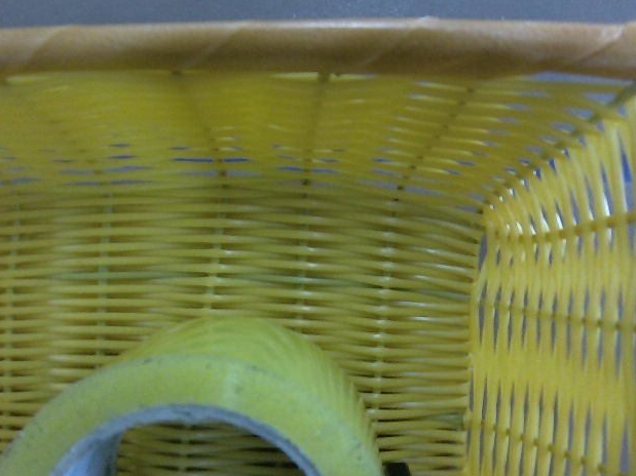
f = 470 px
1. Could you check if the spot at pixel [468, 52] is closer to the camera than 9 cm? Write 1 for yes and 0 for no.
0
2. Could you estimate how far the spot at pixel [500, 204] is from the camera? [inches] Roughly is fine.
~6 in
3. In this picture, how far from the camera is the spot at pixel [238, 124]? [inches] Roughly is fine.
~6 in
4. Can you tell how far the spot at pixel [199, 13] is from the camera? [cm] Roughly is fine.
~18 cm
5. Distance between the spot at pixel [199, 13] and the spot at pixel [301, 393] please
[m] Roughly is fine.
~0.15 m
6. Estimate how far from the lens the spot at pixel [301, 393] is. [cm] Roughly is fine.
~11 cm
